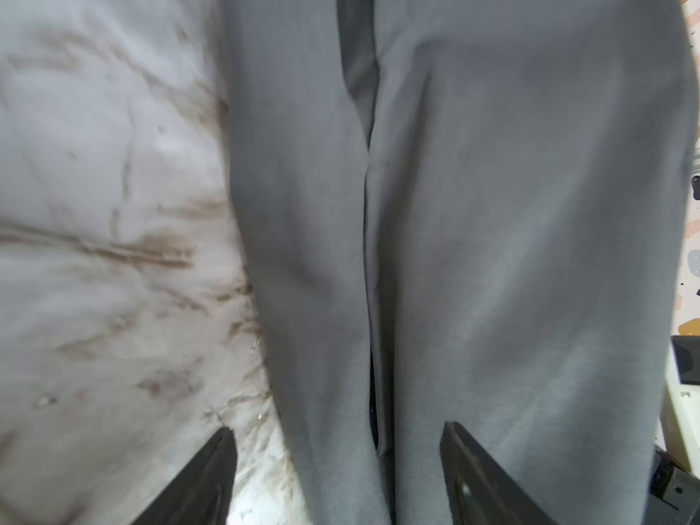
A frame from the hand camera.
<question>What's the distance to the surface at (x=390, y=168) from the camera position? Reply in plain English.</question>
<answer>Seen from the camera, the surface at (x=390, y=168) lies at a depth of 13.5cm.</answer>
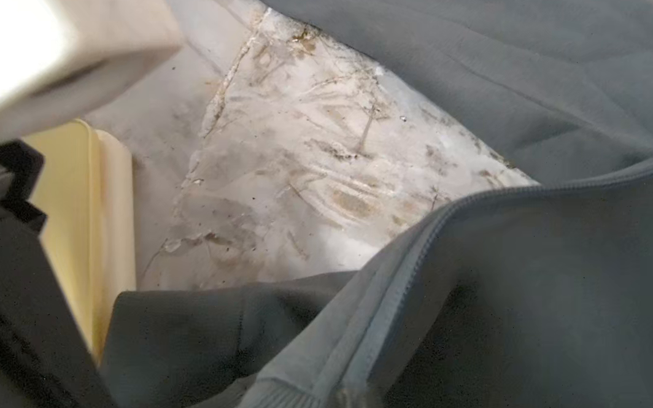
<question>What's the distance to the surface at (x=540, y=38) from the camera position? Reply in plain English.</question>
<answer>Seen from the camera, the surface at (x=540, y=38) lies at a depth of 25.2cm.</answer>
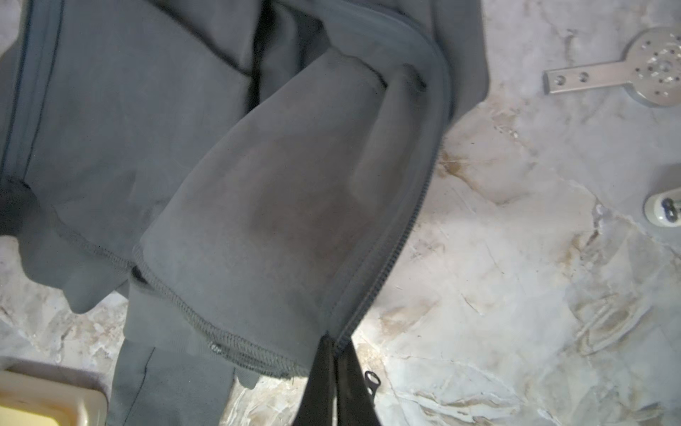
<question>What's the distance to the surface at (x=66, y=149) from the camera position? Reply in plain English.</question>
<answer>Seen from the camera, the surface at (x=66, y=149) lies at a depth of 20.1cm.</answer>
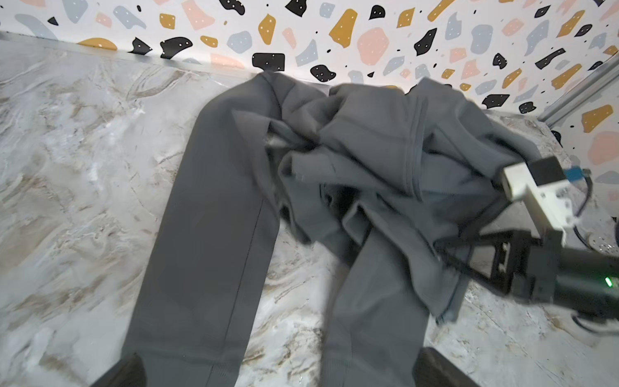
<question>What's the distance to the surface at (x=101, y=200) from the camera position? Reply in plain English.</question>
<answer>Seen from the camera, the surface at (x=101, y=200) lies at a depth of 26.9cm.</answer>
